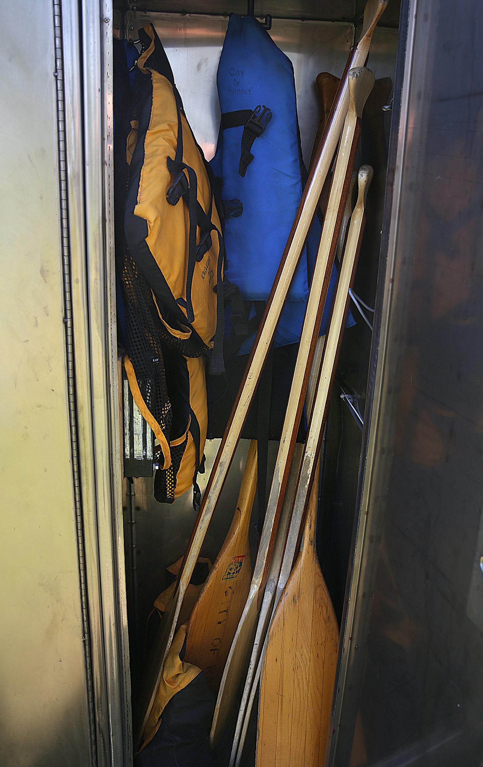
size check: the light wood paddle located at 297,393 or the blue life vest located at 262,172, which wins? the light wood paddle
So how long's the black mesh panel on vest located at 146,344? 0.33 m
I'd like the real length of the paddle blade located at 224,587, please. 0.52 m
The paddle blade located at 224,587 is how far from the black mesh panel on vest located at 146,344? 0.56 m
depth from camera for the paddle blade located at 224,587 1.37 m
